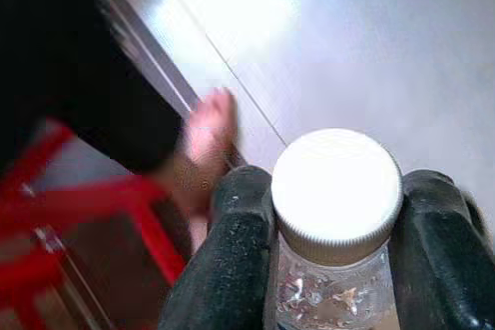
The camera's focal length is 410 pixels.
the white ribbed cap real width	1.0 inches.
